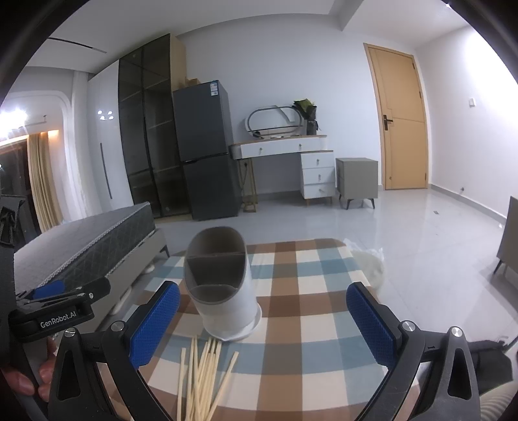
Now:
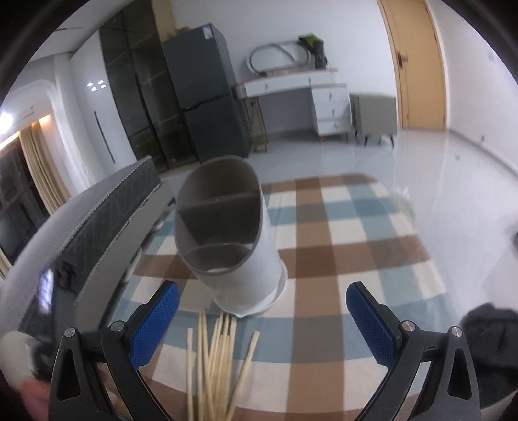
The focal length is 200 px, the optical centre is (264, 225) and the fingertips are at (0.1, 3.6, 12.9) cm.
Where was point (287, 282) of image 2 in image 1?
[261, 319]
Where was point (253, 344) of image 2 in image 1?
[233, 360]
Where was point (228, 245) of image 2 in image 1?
[220, 286]
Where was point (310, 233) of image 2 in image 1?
[283, 286]
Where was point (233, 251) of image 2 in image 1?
[224, 289]
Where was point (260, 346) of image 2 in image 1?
[238, 362]
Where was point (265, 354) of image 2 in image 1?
[242, 368]
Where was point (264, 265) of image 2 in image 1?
[245, 302]
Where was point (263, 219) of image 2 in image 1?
[246, 270]
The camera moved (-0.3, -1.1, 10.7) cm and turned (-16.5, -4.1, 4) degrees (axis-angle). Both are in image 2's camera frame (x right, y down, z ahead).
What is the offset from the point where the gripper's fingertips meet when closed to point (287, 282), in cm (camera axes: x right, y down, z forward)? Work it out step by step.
Match in image 1: (261, 319)
Lens distortion: too large to triangulate
Depth: about 29.1 cm
Right of the camera: about 3.4 cm
Down from the camera: about 8.7 cm
From the fingertips = (right, down, depth) - fingertips = (3.4, 8.7, 29.1) - (0.1, 3.6, 12.9) = (3.3, 5.1, 16.2) cm
Would closing now pinch that exact spot? no
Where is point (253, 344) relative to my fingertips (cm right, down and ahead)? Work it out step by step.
Match in image 1: (233, 360)
Lens distortion: too large to triangulate
Depth: about 22.0 cm
Right of the camera: about -1.4 cm
Down from the camera: about 15.1 cm
From the fingertips = (right, down, depth) - fingertips = (-1.4, 15.1, 22.0) - (0.1, 3.6, 12.9) = (-1.5, 11.5, 9.1) cm
Would closing now pinch that exact spot? no
